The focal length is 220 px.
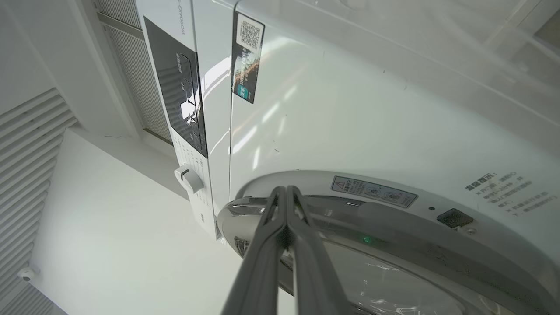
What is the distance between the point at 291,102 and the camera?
16.5 centimetres

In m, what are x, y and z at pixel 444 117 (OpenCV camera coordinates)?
(0.095, -0.023, 0.122)

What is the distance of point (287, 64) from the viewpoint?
14.6 cm

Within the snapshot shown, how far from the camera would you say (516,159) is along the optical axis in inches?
4.66

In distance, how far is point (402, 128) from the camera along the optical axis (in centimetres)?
13.9

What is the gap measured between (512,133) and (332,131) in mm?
102

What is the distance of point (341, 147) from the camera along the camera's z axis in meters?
0.17

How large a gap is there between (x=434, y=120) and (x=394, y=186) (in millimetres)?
58

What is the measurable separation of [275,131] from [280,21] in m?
0.09

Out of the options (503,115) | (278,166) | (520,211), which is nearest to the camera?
(503,115)

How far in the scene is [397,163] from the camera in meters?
0.16

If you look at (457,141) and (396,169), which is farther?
(396,169)

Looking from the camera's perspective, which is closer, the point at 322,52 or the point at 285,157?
the point at 322,52

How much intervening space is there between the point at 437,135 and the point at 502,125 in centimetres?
3.1

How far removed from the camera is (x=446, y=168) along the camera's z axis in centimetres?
14.2

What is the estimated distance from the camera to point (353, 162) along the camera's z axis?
6.74 inches

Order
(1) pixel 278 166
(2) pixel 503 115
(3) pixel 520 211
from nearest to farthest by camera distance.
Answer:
1. (2) pixel 503 115
2. (3) pixel 520 211
3. (1) pixel 278 166

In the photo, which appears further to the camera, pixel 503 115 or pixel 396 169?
pixel 396 169

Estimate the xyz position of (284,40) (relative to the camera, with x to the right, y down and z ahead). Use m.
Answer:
(0.003, -0.075, 0.137)

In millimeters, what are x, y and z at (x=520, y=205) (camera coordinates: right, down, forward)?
(158, 32, 134)

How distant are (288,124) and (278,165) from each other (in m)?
0.06

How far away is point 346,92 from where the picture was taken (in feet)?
0.46

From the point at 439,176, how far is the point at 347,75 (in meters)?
0.10
